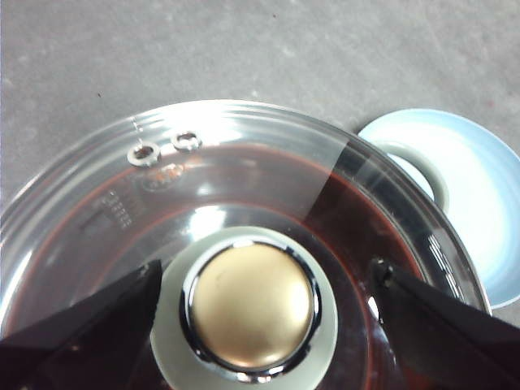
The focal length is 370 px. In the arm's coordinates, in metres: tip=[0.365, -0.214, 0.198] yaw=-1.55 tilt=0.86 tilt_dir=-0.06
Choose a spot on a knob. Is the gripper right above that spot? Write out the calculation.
Knob: at (253, 305)
Where the gripper would land: (266, 270)
Gap right in the picture ≈ -0.004 m
Gap up in the picture ≈ -0.015 m
Picture right, in the arm's axes = (cos(yaw), sin(yaw)) = (cos(-1.55), sin(-1.55)) = (0.021, -1.000)
Picture up, in the arm's axes = (-sin(yaw), cos(yaw)) = (1.000, 0.021)
Move = gap right × picture right + gap up × picture up = -0.004 × (0.021, -1.000) + (-0.015) × (1.000, 0.021) = (-0.015, 0.004) m
New position = tip + move = (0.365, -0.214) + (-0.015, 0.004) = (0.350, -0.210) m
Length of the move = √((-0.015)² + 0.004²) = 0.016 m
Lined up (within 0.02 m)? 0.016 < 0.02, so yes
